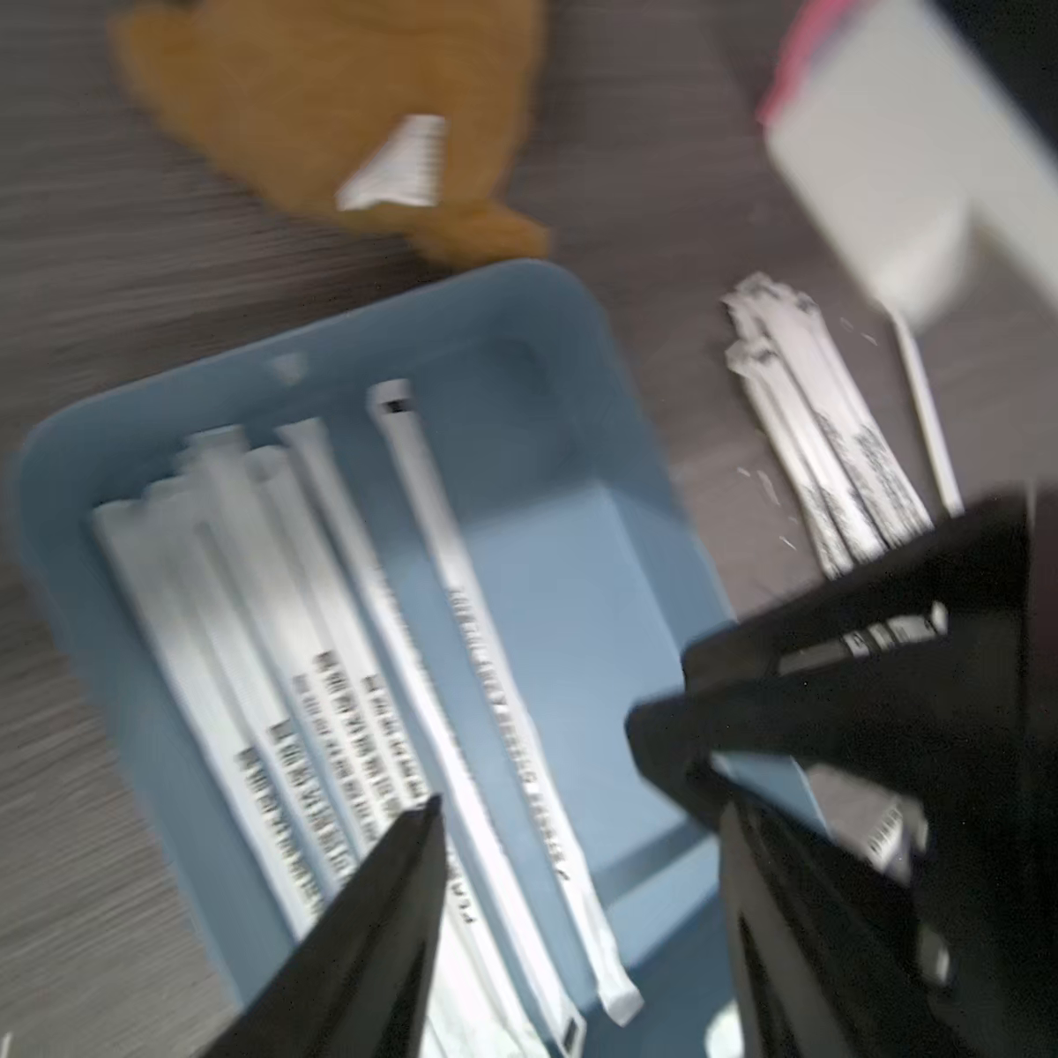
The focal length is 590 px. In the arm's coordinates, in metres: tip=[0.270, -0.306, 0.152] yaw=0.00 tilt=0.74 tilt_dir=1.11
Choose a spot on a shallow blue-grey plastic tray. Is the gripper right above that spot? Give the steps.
Shallow blue-grey plastic tray: pixel (600, 589)
Spot straight below the gripper: (439, 727)
Gap right in the image: about 0.065 m
Gap up in the image: about 0.047 m
Image right, in the arm's axes = (cos(yaw), sin(yaw)) = (cos(0.00), sin(0.00)) = (1.000, 0.000)
Image up, in the arm's axes = (-sin(yaw), cos(yaw)) = (0.000, 1.000)
Move = gap right * image right + gap up * image up = 0.065 * (1.000, 0.000) + 0.047 * (0.000, 1.000) = (0.065, 0.047) m
New position = tip + move = (0.270, -0.306) + (0.065, 0.047) = (0.335, -0.259) m
Length of the move = sqrt(0.065^2 + 0.047^2) = 0.080 m
Lined up (within 0.02 m)? 0.080 >= 0.02, so no
